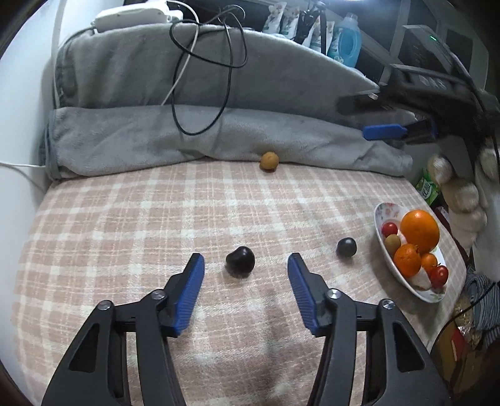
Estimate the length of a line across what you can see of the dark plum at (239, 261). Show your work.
True span ≈ 2.4 cm
Edge pixels: (230, 252), (250, 272)
Span in the image = sqrt((250 - 230)^2 + (272 - 252)^2) = 28 px
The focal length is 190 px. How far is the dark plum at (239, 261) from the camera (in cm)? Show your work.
Depth = focal length * true span / span in the image = 190 * 2.4 / 28 = 16.3 cm
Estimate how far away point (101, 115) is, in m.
0.19
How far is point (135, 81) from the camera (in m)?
0.20
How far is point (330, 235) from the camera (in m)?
0.22
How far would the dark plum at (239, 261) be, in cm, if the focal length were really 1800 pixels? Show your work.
Depth = focal length * true span / span in the image = 1800 * 2.4 / 28 = 154.3 cm
